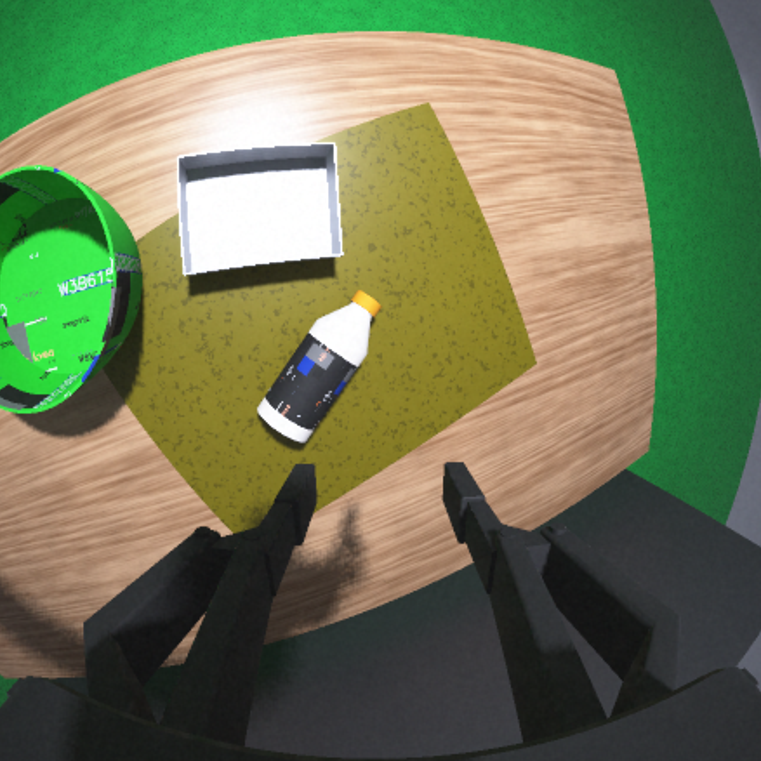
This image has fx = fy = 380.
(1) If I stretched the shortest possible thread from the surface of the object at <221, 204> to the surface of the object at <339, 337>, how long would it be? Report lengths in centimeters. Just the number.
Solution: 3.9
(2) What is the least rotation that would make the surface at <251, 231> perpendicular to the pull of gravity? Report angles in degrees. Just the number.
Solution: 0
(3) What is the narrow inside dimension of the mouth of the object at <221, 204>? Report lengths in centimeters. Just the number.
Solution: 11.1
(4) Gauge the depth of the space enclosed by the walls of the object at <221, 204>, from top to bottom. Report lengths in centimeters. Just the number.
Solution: 4.2
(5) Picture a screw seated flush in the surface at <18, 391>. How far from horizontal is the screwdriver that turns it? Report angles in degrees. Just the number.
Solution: 3
